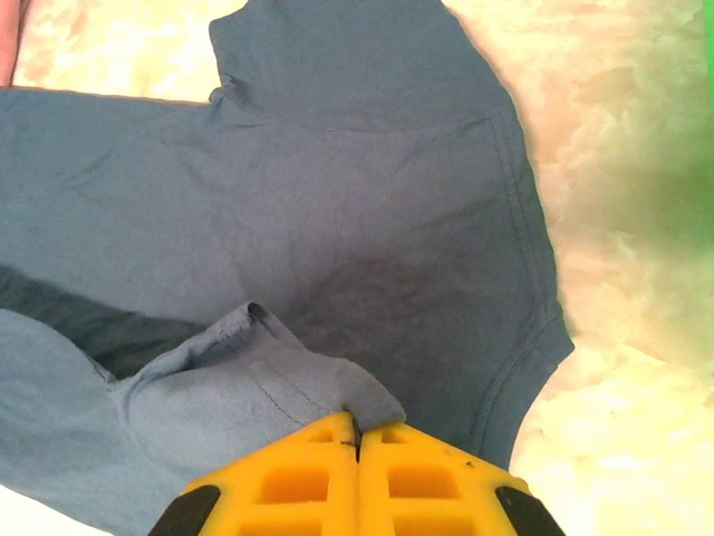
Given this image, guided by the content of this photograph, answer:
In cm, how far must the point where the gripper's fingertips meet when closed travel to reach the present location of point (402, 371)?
18.1

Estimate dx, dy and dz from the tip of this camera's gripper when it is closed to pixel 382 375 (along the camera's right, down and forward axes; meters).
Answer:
(0.015, 0.029, 0.180)

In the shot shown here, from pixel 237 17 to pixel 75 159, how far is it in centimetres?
18.7

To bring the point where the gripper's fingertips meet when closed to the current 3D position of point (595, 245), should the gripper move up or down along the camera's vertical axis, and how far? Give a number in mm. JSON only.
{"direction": "up", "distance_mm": 52}

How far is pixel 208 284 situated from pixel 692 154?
1.054 feet

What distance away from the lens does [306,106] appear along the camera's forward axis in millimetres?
331

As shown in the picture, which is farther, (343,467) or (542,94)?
(542,94)

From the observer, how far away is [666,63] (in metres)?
0.269

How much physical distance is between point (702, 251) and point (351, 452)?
0.260m

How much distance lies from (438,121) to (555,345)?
16.4 centimetres

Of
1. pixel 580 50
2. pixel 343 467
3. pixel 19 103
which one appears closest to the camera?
pixel 343 467

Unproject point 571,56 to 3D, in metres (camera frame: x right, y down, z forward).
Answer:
(0.141, -0.142, 0.286)

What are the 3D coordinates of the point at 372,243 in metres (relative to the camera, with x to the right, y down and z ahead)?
(0.010, -0.019, 0.294)

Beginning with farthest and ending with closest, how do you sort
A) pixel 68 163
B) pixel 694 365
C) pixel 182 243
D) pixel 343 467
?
pixel 68 163, pixel 182 243, pixel 694 365, pixel 343 467

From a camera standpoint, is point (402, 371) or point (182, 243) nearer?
point (402, 371)

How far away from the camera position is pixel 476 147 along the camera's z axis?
0.949 feet

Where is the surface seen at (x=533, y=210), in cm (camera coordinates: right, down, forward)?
(10.9, -3.9, 27.1)

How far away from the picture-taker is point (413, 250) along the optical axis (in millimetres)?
286

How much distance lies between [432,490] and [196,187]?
1.044ft

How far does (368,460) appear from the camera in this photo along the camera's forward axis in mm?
71

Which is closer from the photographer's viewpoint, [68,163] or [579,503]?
[579,503]

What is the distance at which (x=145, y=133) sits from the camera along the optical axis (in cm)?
36.7

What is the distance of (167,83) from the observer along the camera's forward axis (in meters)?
0.373

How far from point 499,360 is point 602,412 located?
0.060 m

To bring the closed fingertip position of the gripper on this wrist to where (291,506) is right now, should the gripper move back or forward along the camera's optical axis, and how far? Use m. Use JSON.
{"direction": "back", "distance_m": 0.031}

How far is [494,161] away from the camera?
0.284 meters

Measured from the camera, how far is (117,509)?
259mm
